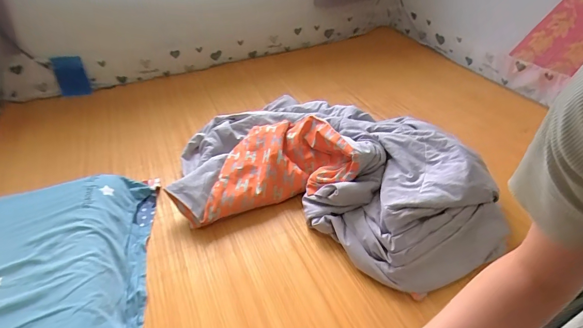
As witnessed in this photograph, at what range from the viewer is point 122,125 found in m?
1.34

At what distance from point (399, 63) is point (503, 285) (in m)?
1.40

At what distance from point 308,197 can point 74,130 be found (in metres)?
0.95

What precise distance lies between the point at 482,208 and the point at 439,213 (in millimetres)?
101

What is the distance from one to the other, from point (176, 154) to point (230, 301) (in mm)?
592

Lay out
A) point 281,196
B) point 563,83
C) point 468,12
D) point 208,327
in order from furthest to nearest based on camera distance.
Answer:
point 468,12, point 563,83, point 281,196, point 208,327

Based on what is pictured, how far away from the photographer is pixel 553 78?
3.864ft

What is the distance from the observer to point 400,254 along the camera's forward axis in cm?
73.7

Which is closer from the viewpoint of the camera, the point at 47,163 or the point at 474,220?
the point at 474,220

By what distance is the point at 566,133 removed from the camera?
24.2 cm

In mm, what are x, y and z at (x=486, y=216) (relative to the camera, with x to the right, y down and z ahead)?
(437, 118, 758)

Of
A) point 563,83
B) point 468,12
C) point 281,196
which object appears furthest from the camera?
point 468,12

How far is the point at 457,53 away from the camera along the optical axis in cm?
154.2

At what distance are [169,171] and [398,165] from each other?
0.71m

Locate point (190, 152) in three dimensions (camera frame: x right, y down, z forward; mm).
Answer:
(-335, -37, 1120)

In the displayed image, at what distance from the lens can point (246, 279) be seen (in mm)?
782

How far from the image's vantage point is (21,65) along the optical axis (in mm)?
1363

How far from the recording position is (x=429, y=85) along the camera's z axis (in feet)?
4.96

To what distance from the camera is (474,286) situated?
396 mm

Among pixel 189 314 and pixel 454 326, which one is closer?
pixel 454 326

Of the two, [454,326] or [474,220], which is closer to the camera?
[454,326]

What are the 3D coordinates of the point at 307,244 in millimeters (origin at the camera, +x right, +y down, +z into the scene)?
(40, 200, 840)

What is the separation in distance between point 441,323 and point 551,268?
0.13 metres
